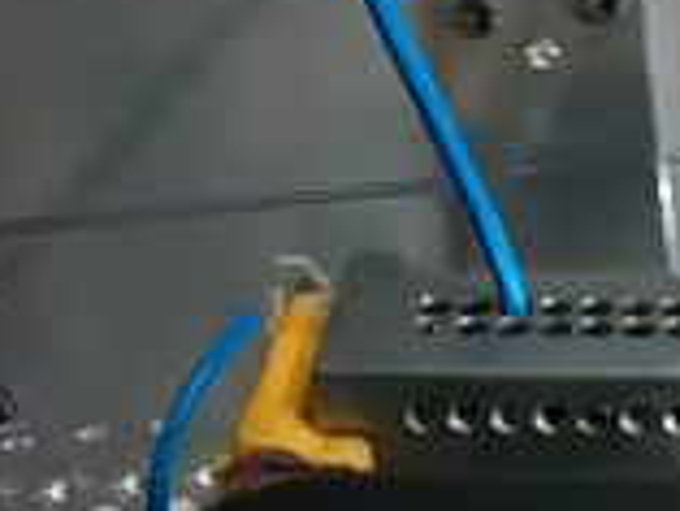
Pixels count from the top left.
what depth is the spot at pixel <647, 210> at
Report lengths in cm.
33.7 cm
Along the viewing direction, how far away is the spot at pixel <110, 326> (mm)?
363 mm
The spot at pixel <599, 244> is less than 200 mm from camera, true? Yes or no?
No
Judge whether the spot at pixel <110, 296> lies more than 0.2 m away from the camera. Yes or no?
Yes
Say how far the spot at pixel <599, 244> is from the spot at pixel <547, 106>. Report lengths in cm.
3.9 cm
